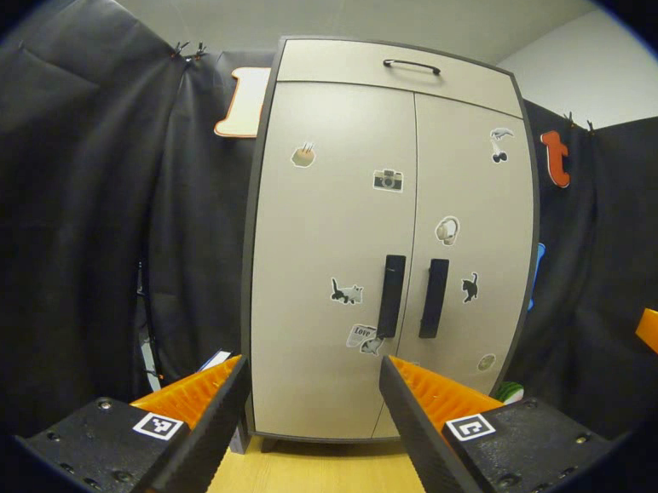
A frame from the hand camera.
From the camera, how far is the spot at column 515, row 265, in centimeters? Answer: ~40.0 cm
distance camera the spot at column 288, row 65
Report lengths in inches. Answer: ~15.4 in
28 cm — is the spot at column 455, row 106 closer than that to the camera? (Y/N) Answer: N
